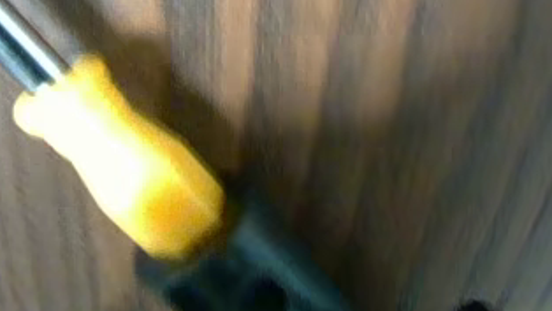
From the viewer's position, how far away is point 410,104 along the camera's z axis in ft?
0.26

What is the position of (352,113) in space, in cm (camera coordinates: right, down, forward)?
(1.1, -0.6, 8.0)

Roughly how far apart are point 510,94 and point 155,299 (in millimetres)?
66

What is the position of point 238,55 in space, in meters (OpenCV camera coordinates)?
(-0.005, -0.013, 0.074)

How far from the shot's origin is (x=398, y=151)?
0.279 ft

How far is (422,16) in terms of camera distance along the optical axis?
0.236 feet

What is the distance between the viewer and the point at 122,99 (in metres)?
0.07

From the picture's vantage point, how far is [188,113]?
0.257ft

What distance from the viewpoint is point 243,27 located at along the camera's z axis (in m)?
0.07

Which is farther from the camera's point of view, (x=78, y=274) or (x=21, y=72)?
(x=78, y=274)

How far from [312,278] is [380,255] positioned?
1.8cm

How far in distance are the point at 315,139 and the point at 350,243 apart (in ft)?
0.07

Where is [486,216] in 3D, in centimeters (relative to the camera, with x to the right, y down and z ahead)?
(3.6, 1.1, 9.5)

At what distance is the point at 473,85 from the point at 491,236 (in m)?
0.03

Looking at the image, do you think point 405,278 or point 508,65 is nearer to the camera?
point 508,65

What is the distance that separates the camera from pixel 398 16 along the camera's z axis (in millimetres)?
72

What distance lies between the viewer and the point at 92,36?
0.07 metres

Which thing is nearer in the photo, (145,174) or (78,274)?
(145,174)

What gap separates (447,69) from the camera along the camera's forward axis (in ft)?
0.25
